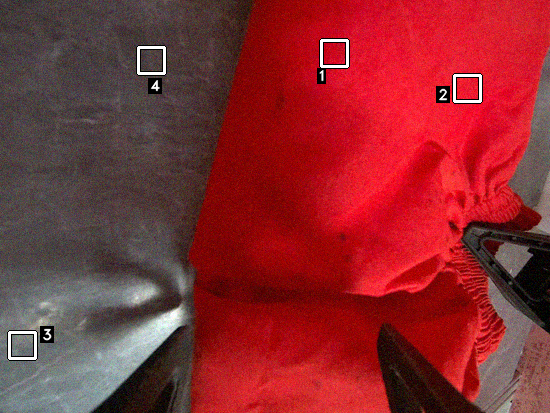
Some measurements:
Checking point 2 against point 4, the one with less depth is point 4.
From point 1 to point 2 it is 3.8 inches.
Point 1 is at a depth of 3.5 inches.
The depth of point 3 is 3.4 inches.
